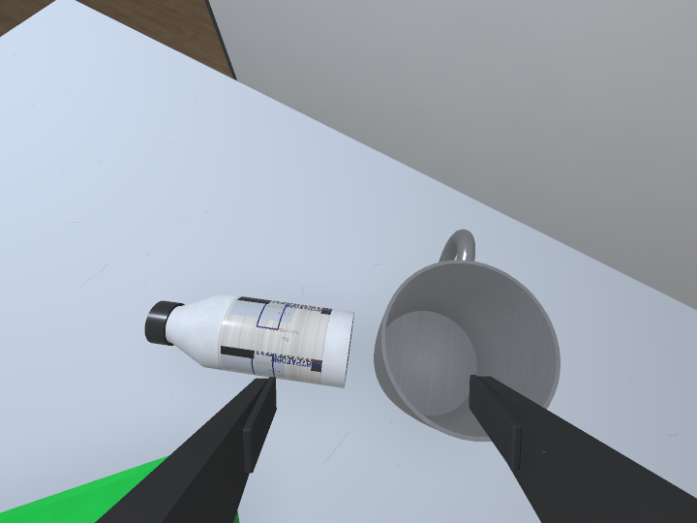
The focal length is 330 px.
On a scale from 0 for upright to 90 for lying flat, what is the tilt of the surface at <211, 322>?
87 deg

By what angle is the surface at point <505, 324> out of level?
89 deg

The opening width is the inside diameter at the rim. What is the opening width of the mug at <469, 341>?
80 millimetres

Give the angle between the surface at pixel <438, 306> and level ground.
87 deg

